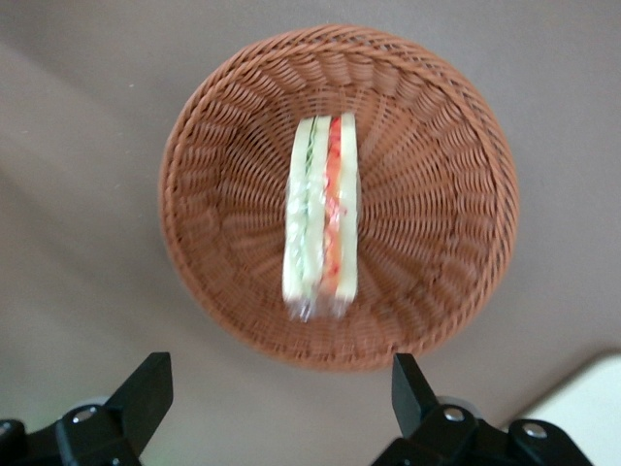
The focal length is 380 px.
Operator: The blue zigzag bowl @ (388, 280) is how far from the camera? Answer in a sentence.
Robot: I can't see the blue zigzag bowl here.
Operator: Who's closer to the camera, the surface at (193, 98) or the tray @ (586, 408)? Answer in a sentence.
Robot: When the surface at (193, 98) and the tray @ (586, 408) are compared by distance to the camera, the closer is the surface at (193, 98).
